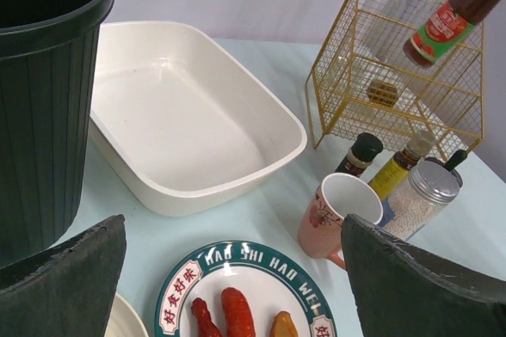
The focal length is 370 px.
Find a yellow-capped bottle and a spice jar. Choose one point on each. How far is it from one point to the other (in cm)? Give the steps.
Yellow-capped bottle: at (394, 171), depth: about 53.1 cm
Spice jar: at (425, 193), depth: about 43.8 cm
Gap in the image plane: about 2.7 cm
Depth gap = 53.1 - 43.8 = 9.3 cm
Distance = sqrt(gap in the image plane^2 + depth gap^2) = sqrt(2.7^2 + 9.3^2) = 9.7 cm
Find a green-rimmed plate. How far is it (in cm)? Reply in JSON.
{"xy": [237, 264], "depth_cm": 44.6}
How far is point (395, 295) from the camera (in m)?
0.099
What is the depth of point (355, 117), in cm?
73.6
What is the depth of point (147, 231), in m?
0.454
